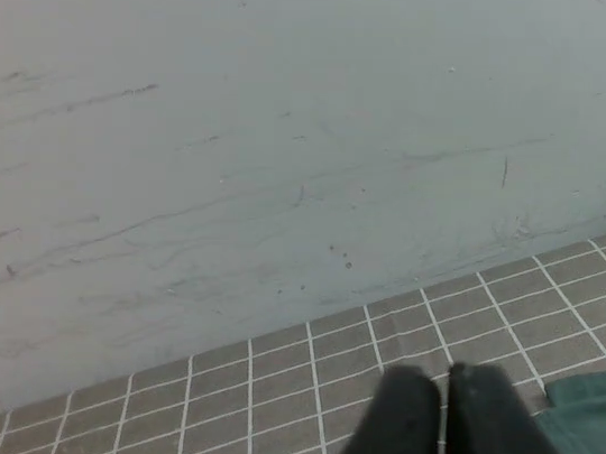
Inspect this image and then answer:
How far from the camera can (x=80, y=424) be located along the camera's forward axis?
0.771 meters

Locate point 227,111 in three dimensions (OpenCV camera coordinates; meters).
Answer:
(-0.052, -0.080, 0.709)

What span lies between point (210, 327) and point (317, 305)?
8.2cm

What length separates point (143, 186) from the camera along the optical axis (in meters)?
0.727

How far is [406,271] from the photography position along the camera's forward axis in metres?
0.791

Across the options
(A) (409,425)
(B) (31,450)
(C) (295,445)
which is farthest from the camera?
(B) (31,450)

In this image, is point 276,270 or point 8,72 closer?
point 8,72

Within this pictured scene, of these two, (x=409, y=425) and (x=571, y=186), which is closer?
(x=409, y=425)

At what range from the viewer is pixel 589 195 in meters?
0.781

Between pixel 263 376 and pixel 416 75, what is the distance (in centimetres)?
24.7

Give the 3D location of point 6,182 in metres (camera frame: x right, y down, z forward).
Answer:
(-0.198, -0.031, 0.713)

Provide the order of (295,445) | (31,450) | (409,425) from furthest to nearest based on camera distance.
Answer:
(31,450) > (295,445) > (409,425)

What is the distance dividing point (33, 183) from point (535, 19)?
0.367m

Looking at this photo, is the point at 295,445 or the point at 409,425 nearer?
the point at 409,425

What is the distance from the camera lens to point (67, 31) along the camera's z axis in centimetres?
66.9

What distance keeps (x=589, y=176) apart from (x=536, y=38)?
0.416 feet

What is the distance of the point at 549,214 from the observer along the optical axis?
784 mm

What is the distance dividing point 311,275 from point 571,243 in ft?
0.695

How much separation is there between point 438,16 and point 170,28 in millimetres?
182

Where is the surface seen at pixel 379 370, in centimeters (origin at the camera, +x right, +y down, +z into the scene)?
(5.4, 10.0, 71.1)

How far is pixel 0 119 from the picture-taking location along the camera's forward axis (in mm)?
691

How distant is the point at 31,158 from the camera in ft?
2.320

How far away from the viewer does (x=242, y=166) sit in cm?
73.1
